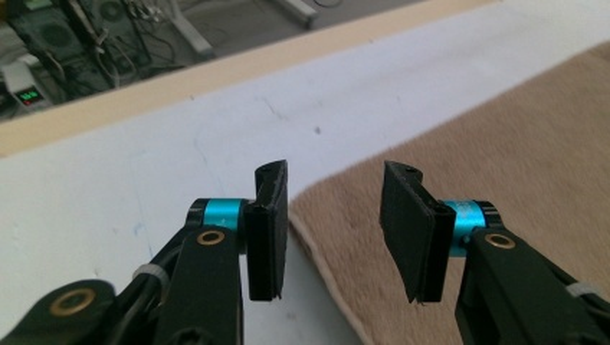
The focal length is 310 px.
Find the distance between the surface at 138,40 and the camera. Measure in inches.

51.4 in

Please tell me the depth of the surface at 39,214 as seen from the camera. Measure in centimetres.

21.2 cm

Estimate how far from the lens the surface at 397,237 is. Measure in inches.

3.6 in

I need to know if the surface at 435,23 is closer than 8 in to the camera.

no

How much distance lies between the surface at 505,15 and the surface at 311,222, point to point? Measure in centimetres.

37.7 cm

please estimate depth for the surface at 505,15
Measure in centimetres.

37.6 cm

